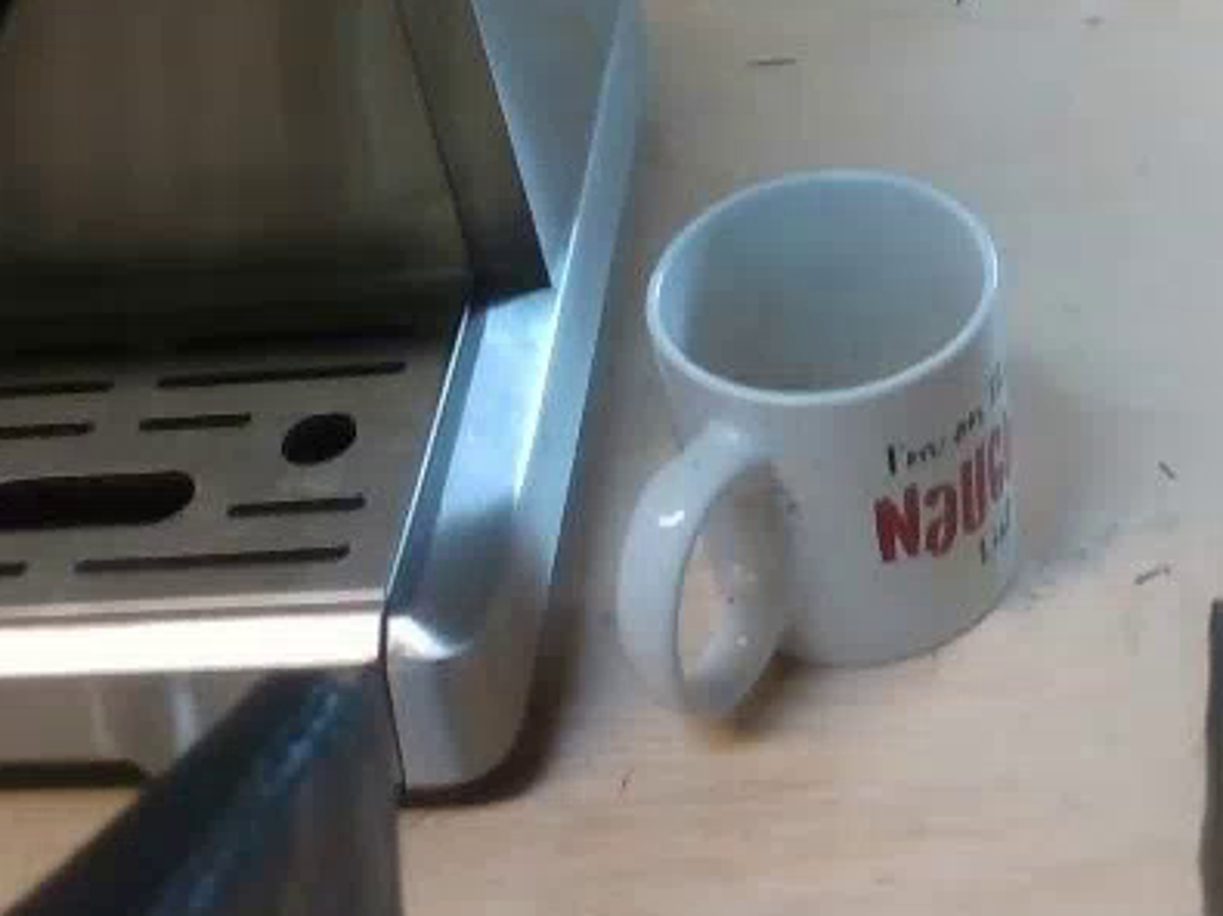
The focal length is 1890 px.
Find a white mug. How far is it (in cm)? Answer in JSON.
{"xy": [831, 425], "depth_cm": 40.8}
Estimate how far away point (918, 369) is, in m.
0.407
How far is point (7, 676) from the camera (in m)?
0.436
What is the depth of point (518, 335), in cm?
49.7
